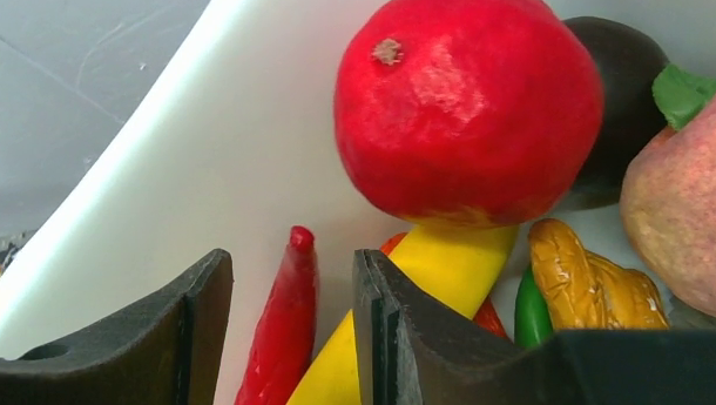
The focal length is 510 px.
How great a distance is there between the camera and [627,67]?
16.7cm

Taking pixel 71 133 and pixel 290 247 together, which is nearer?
pixel 290 247

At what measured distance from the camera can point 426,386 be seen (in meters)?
0.071

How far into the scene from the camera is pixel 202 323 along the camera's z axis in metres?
0.117

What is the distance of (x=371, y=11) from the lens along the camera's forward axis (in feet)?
0.497

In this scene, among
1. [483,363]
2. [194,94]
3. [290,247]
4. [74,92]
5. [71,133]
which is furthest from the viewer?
[71,133]

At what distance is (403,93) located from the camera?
125mm

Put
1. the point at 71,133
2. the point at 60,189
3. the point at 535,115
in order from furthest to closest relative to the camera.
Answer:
the point at 60,189 → the point at 71,133 → the point at 535,115

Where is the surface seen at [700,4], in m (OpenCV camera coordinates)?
(0.093, -0.054, 0.145)

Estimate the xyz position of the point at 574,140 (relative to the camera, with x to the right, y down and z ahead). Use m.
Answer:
(0.053, -0.015, 0.130)

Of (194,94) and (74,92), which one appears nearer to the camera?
(194,94)

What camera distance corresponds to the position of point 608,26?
6.70 inches

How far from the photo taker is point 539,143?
0.406 ft

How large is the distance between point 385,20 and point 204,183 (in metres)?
0.073

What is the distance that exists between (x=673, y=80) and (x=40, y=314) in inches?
8.15

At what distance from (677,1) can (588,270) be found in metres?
0.080

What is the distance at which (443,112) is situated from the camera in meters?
0.121

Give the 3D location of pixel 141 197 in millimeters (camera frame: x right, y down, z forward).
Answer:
(-66, -1, 150)

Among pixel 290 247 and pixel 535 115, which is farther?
pixel 290 247

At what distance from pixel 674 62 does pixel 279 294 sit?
0.152 m

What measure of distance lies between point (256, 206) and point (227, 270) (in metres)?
0.026

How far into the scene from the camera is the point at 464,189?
0.128 meters

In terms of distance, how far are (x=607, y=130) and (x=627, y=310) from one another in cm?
5.7
